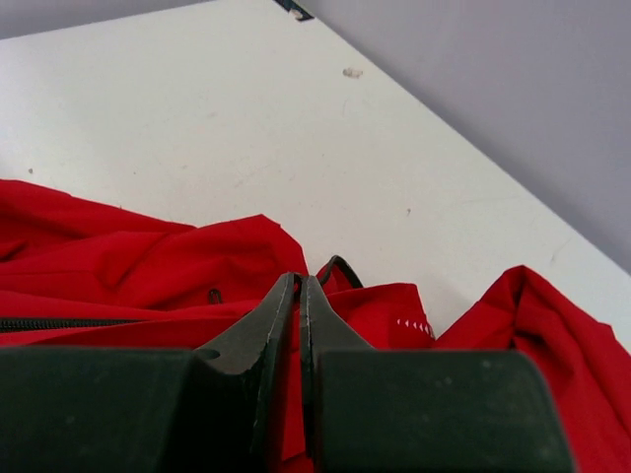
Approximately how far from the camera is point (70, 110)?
45.7 cm

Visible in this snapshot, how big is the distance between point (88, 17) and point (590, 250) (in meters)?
0.770

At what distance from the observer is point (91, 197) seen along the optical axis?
15.49 inches

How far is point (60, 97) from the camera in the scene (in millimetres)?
468

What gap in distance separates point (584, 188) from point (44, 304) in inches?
21.60

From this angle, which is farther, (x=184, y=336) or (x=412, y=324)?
(x=412, y=324)

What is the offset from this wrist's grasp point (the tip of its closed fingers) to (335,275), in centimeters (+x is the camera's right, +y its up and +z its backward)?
(2.5, -1.5, -21.8)

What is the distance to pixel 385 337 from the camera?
11.43 inches

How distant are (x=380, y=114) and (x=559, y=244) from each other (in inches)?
11.23

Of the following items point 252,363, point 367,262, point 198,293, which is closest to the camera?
point 252,363

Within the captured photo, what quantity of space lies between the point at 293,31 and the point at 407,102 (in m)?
0.236

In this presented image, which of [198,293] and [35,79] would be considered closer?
[198,293]

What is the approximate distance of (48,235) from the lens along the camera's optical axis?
1.059 ft

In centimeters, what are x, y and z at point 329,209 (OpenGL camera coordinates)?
(1.6, 3.7, -43.3)

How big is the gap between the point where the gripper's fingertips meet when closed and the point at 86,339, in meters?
0.151

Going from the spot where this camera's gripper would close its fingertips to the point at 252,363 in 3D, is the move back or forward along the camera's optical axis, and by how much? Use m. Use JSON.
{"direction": "back", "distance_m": 0.078}

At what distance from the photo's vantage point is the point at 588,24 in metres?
0.382

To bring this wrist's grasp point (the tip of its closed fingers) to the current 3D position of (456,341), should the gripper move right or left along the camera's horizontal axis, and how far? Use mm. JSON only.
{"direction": "right", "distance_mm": 122}

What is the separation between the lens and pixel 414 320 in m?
0.317

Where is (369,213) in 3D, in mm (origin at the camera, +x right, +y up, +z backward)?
(61, 33, -439)

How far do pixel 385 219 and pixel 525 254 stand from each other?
168mm

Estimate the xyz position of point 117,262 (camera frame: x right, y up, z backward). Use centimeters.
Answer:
(-15.2, -1.5, -29.5)

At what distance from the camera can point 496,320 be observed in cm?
32.5

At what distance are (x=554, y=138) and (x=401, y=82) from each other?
244 millimetres

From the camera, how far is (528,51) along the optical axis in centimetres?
43.7

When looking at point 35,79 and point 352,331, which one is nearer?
point 352,331

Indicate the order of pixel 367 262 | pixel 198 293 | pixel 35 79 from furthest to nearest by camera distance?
pixel 35 79, pixel 367 262, pixel 198 293
